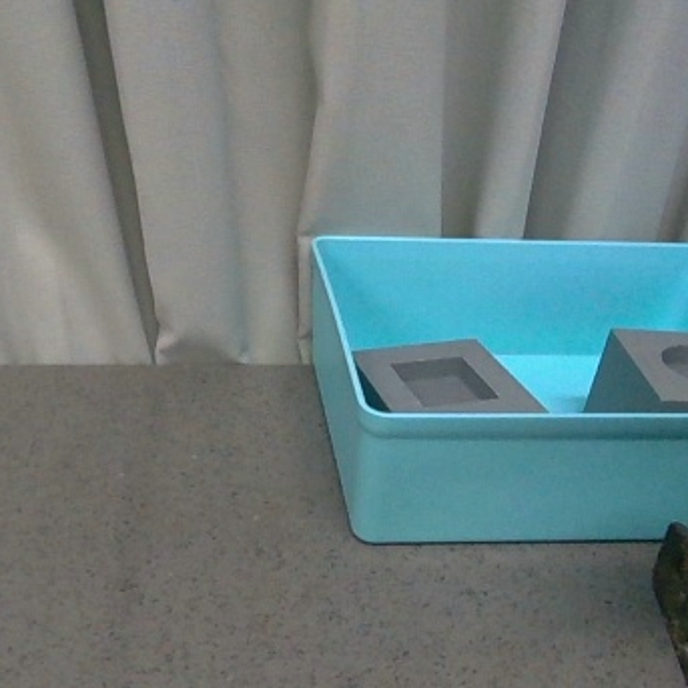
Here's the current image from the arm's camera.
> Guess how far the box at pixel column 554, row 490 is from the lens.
45.8 cm
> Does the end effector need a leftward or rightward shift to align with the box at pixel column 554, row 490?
Right
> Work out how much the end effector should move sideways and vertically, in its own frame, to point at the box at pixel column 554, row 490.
17.3 cm to the right and 20.1 cm down
